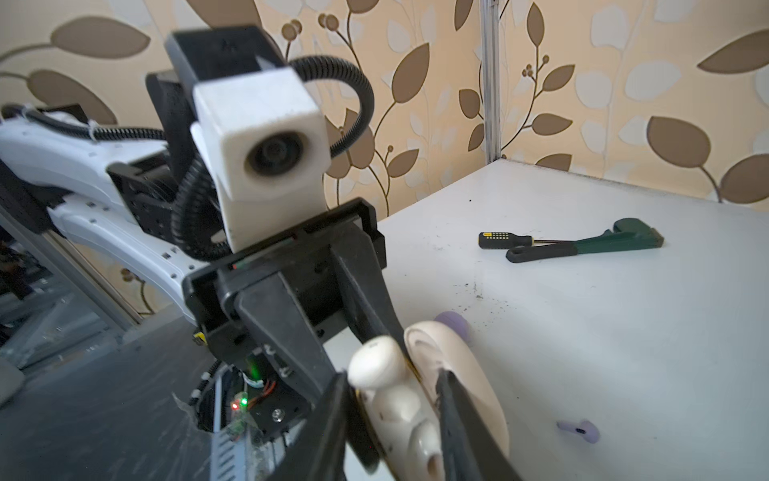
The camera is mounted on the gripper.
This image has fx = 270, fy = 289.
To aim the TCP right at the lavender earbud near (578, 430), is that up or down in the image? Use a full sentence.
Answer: Judging by the wrist camera, the tool tip reaches alignment with the lavender earbud near (578, 430) by moving down.
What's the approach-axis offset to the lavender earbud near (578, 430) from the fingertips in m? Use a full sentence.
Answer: The axial distance from the jaws to the lavender earbud near (578, 430) is 0.086 metres.
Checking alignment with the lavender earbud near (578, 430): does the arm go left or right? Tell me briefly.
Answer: The lavender earbud near (578, 430) lies to the gripper's right.
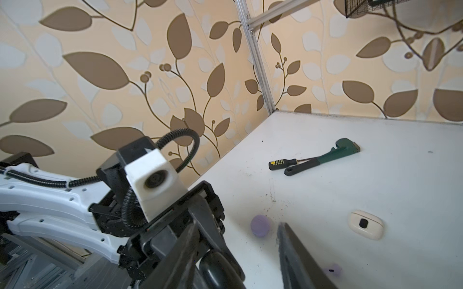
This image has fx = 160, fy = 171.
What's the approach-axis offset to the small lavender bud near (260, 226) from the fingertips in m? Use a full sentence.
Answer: The axial distance from the jaws to the small lavender bud near (260, 226) is 0.207 metres.
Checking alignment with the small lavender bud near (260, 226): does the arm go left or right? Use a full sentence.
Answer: The small lavender bud near (260, 226) lies to the gripper's right.
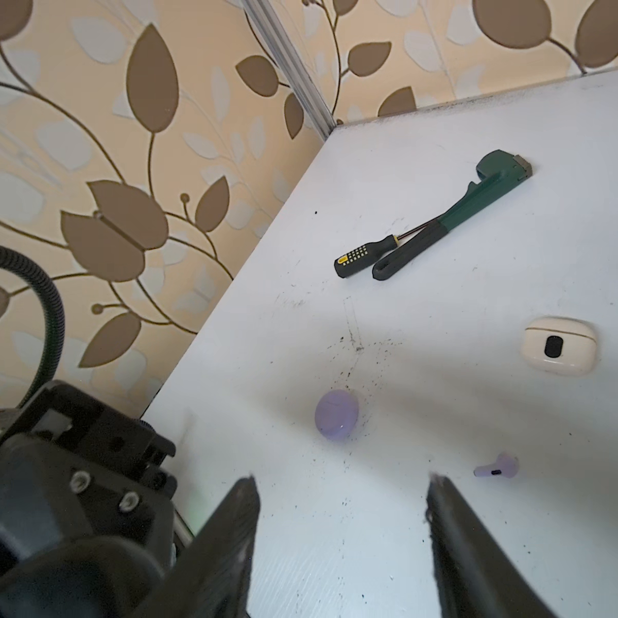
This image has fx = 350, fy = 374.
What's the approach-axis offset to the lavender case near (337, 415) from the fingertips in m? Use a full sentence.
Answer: The axial distance from the jaws to the lavender case near (337, 415) is 0.212 metres.
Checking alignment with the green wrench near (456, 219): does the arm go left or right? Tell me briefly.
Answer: The green wrench near (456, 219) lies to the gripper's right.
